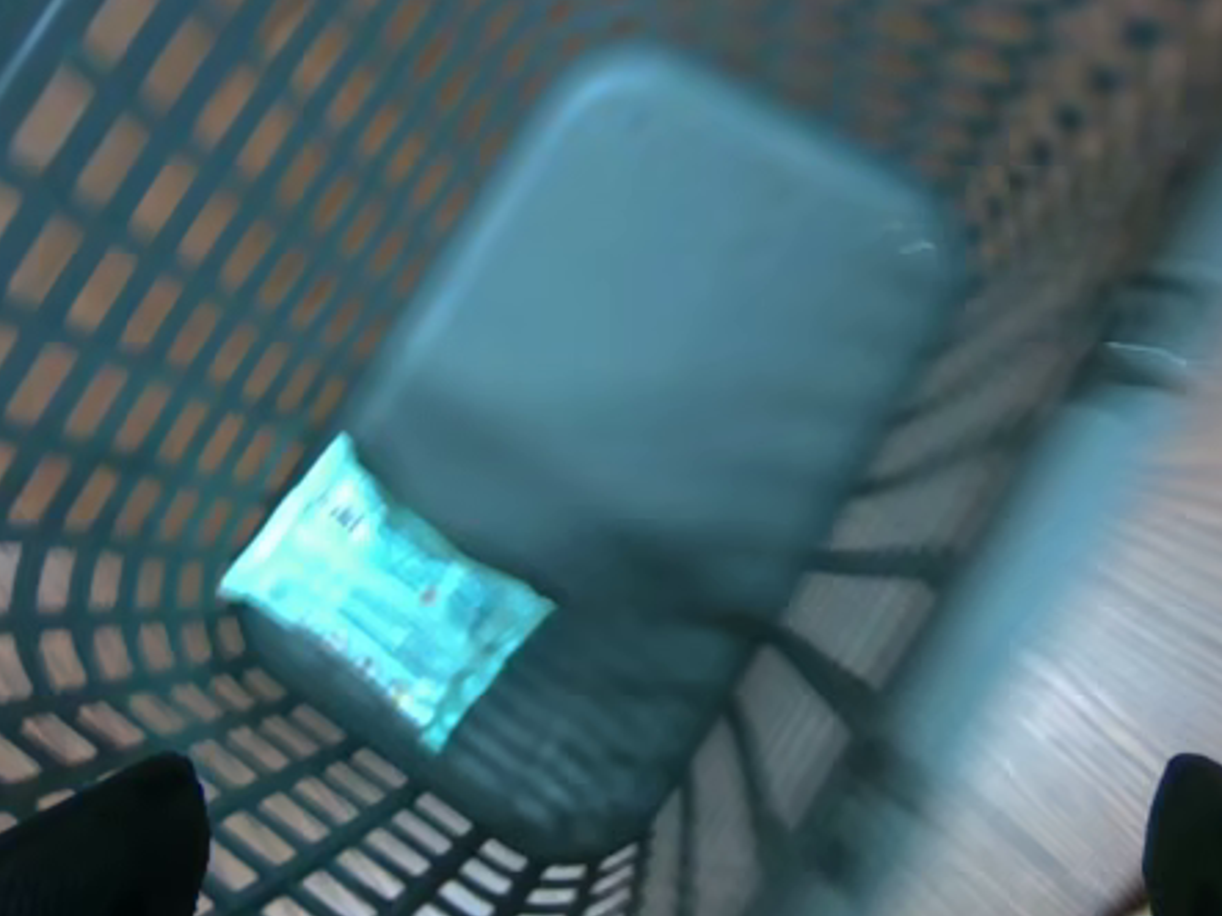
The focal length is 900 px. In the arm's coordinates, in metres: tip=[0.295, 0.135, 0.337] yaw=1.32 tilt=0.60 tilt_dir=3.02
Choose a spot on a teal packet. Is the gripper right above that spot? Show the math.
Teal packet: at (420, 619)
Spot straight below the gripper: (713, 656)
Offset right in the image ≈ -0.131 m
Offset up in the image ≈ 0.015 m
Image right, in the arm's axes = (cos(yaw), sin(yaw)) = (cos(1.32), sin(1.32)) = (0.248, 0.969)
Image up, in the arm's axes = (-sin(yaw), cos(yaw)) = (-0.969, 0.248)
Move = offset right × image right + offset up × image up = -0.131 × (0.248, 0.969) + 0.015 × (-0.969, 0.248) = (-0.047, -0.123) m
Goal = tip + move = (0.295, 0.135) + (-0.047, -0.123) = (0.248, 0.012) m
Length of the move = √((-0.047)² + (-0.123)²) = 0.132 m
Lined up (within 0.02 m)? 0.132 ≥ 0.02, so no
